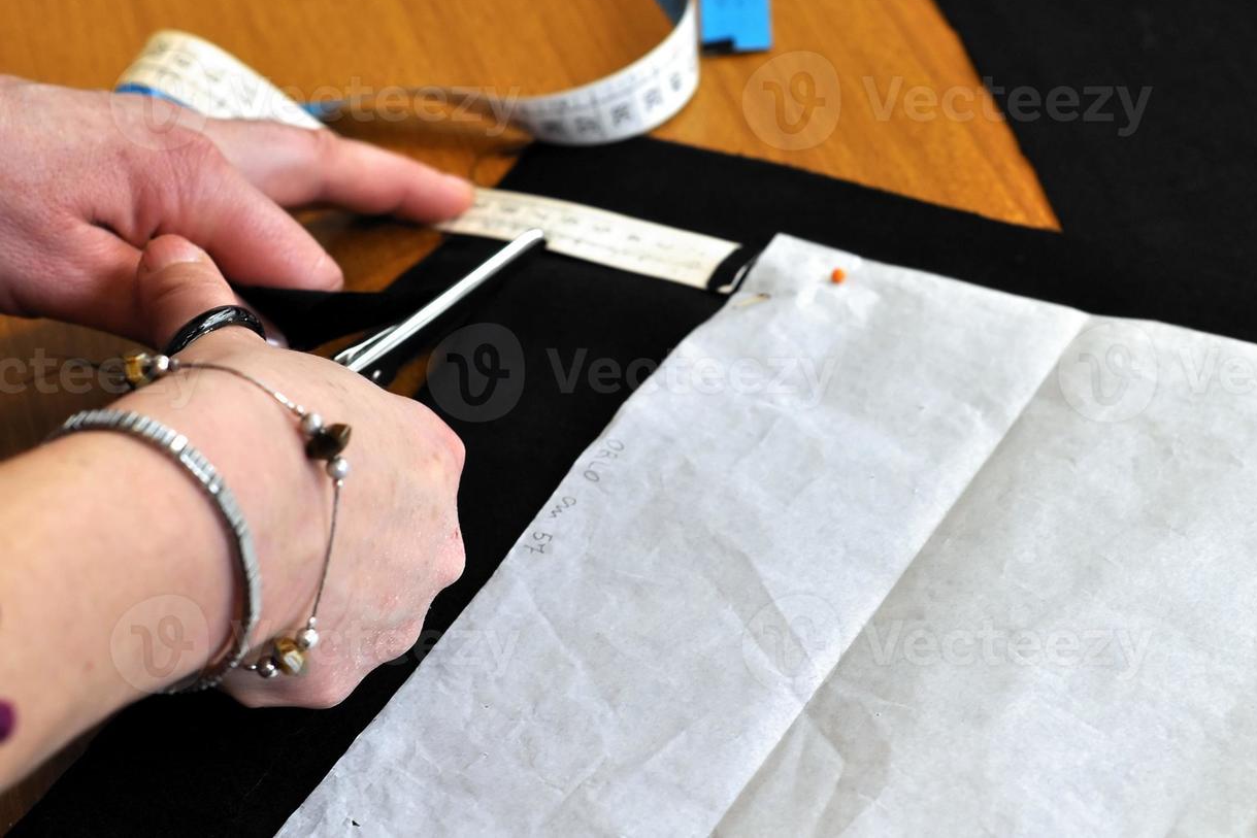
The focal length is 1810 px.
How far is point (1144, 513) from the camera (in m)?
0.425
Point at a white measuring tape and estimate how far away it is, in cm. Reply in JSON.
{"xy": [603, 237], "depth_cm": 51.9}
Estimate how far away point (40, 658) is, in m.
0.321
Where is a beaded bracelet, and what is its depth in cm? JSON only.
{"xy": [320, 450], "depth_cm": 36.6}
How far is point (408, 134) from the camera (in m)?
0.579
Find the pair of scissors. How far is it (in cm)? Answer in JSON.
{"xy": [432, 312], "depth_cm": 46.8}
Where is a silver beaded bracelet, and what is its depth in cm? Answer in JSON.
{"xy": [233, 517], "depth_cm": 34.6}
